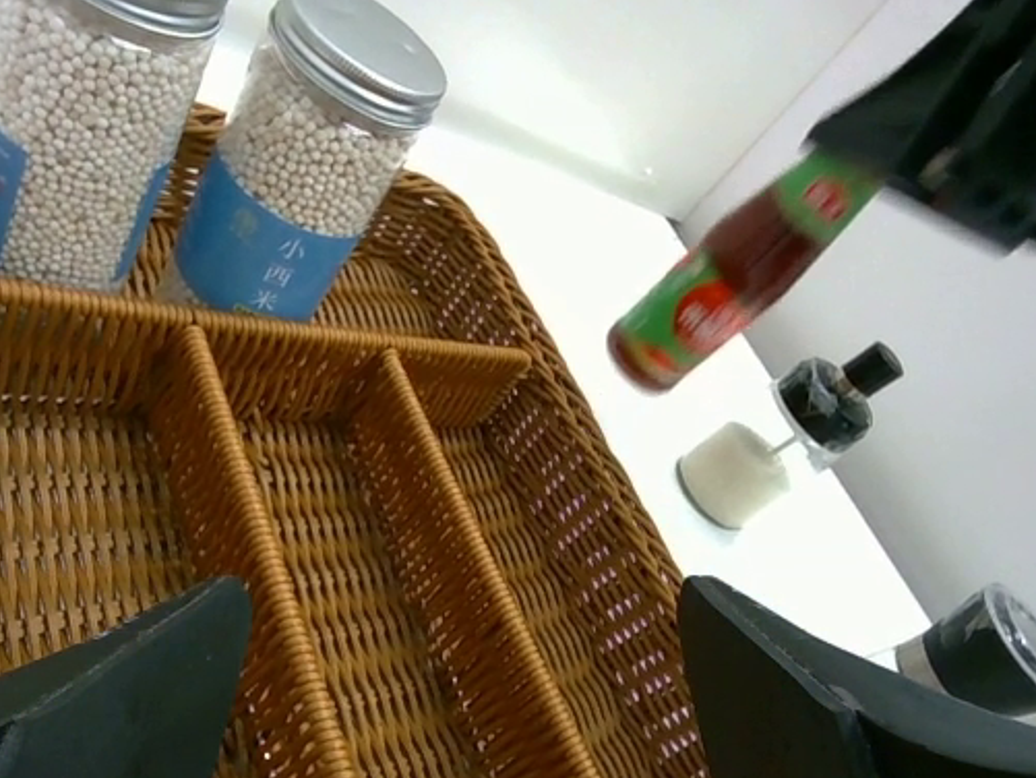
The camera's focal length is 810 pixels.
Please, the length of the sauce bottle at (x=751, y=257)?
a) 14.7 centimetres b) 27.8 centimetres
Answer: a)
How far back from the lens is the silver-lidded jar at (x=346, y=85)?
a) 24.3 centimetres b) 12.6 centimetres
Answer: a)
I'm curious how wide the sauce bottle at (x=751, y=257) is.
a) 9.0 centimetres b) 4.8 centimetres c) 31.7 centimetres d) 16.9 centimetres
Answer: b)
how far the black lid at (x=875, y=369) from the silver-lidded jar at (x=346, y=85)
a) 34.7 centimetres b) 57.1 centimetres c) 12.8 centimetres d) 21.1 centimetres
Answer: a)
